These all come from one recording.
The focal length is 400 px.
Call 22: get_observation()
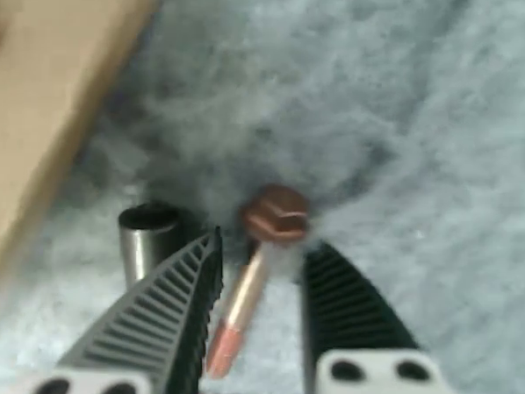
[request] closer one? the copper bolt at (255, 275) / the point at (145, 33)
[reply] the point at (145, 33)
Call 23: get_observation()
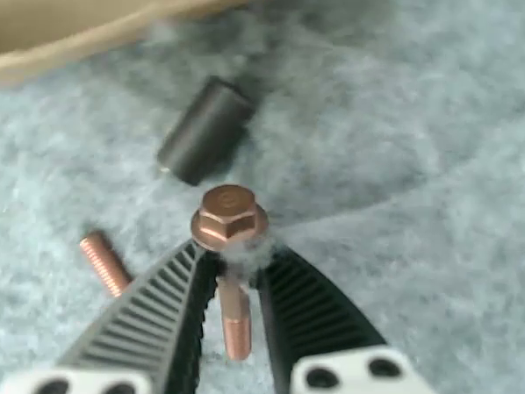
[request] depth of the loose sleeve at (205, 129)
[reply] ~0.140 m
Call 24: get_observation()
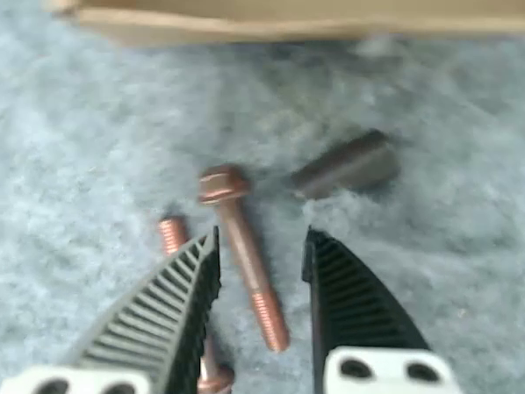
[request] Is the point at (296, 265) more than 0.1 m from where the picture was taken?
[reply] yep
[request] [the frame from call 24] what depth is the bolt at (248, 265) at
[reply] ~0.144 m
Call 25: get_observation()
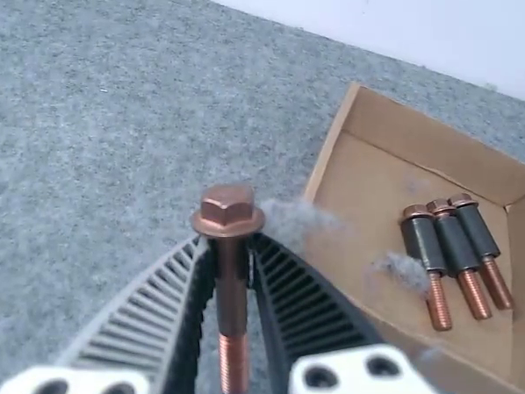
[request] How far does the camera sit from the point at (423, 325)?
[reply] ~0.204 m
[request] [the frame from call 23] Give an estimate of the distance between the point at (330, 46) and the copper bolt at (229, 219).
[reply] ~0.072 m
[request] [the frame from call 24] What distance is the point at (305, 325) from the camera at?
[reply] ~0.153 m
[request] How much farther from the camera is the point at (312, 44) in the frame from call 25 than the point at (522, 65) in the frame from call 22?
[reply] 0.250 m
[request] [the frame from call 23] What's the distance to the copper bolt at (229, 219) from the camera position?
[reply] ~0.105 m
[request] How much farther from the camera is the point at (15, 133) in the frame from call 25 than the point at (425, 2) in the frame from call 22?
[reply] 0.124 m
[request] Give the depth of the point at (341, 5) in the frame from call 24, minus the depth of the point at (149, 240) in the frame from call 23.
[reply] -0.029 m
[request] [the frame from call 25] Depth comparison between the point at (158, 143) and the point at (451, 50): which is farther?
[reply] the point at (451, 50)
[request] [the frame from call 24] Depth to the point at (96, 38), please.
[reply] ~0.138 m
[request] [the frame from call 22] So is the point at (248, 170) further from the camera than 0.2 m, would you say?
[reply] nope
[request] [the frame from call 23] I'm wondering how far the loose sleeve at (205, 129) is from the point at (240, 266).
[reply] ~0.055 m
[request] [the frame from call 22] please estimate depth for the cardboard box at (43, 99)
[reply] ~0.107 m
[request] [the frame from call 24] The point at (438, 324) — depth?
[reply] ~0.151 m
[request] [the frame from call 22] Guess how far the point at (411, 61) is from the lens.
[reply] ~0.108 m
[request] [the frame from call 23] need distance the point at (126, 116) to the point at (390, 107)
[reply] ~0.096 m
